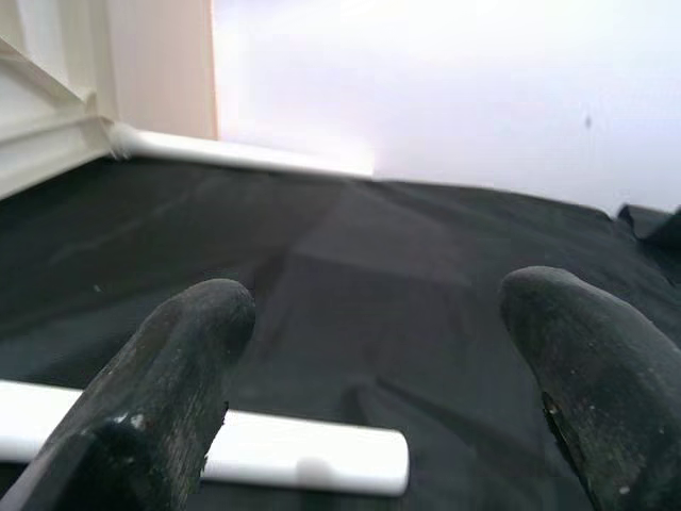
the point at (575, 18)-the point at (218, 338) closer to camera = the point at (218, 338)
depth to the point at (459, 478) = 188 mm
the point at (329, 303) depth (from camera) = 309 mm
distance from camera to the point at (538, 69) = 526 mm
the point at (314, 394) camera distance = 226 mm
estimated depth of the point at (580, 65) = 517 mm
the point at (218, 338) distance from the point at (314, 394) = 160 mm
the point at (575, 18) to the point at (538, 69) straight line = 62 mm
